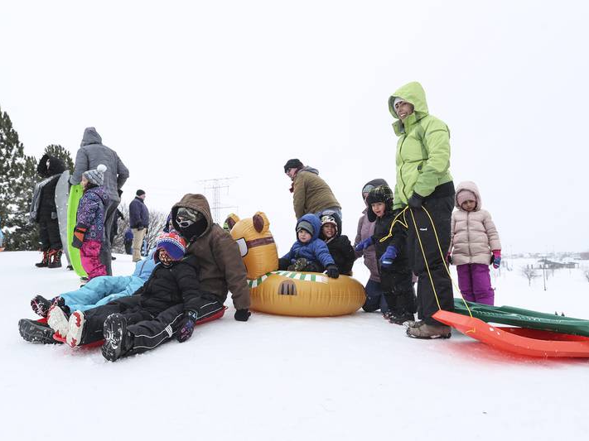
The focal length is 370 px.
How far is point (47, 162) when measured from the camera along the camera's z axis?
6.18 metres

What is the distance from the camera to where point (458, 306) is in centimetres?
295

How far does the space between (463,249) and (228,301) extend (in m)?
2.64

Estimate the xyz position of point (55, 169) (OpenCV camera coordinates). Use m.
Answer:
(-4.03, -0.87, 6.22)

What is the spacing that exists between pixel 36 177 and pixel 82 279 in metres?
14.3

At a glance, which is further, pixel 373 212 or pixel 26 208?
pixel 26 208

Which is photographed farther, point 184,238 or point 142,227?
point 142,227

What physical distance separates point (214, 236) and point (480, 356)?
2212mm

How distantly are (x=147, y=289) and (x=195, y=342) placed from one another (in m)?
0.65

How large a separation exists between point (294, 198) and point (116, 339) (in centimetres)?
310

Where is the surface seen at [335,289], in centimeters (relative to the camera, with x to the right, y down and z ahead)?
(40, 66, 358)

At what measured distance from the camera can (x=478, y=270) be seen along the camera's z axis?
3777 millimetres

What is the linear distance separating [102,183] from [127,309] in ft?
7.47

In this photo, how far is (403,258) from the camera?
354 centimetres

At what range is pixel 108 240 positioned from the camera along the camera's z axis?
4.69 metres

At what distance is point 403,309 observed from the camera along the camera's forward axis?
11.6 ft

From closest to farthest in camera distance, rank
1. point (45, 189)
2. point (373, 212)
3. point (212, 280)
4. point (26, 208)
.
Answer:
point (212, 280), point (373, 212), point (45, 189), point (26, 208)

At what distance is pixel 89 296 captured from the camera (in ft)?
10.2

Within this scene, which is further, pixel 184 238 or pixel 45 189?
pixel 45 189

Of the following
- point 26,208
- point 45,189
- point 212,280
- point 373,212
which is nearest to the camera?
point 212,280

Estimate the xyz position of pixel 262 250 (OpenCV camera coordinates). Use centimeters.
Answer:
(-33, 31, 382)

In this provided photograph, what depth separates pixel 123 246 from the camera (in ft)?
96.0

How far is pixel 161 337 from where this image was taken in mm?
2454
